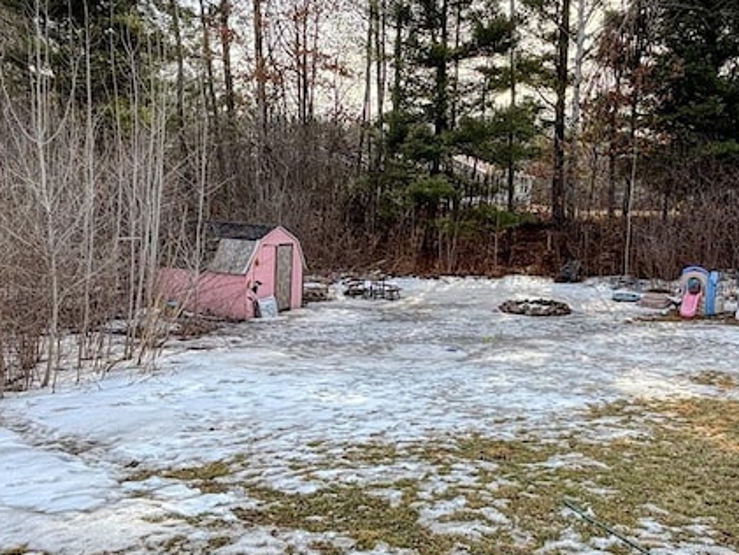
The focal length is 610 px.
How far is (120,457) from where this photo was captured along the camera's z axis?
4124 mm

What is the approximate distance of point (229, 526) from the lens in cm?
310

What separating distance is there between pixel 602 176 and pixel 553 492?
12988mm

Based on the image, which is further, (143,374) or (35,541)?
(143,374)

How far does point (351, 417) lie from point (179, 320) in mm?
4505

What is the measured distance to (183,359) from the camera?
700 cm

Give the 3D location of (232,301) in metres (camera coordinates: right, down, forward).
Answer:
(-2.06, 0.36, 9.56)

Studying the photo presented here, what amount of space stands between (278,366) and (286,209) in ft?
23.3

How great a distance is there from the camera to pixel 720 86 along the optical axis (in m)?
13.0

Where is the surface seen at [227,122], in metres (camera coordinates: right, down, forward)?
(-3.31, -3.67, 14.73)

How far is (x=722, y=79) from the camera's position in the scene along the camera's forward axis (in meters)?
13.1

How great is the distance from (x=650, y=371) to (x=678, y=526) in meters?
3.53

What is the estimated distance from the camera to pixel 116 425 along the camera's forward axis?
187 inches

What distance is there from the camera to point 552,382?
19.2ft

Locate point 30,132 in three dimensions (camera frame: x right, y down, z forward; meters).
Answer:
(-3.15, -1.36, 6.04)

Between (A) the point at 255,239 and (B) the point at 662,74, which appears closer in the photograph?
(A) the point at 255,239

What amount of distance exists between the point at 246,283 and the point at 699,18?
11942 mm

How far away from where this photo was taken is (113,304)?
290 inches

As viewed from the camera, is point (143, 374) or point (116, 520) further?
point (143, 374)

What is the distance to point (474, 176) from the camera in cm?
1572

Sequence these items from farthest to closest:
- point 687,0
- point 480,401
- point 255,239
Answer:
point 687,0 → point 255,239 → point 480,401

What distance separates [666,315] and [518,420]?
242 inches

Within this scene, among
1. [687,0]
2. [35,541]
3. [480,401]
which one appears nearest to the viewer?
[35,541]
